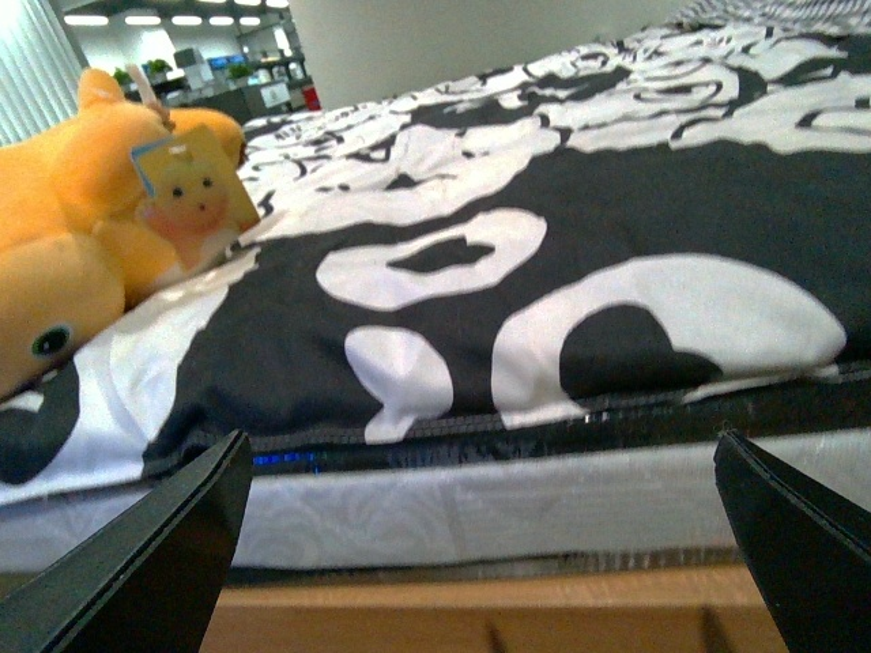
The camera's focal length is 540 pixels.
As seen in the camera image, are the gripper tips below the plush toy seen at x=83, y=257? Yes
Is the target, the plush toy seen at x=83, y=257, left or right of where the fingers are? Left
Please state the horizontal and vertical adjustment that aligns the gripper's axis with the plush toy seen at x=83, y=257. 20.0 centimeters to the left; 4.2 centimeters down
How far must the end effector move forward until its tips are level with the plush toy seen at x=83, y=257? About 19.7 centimeters
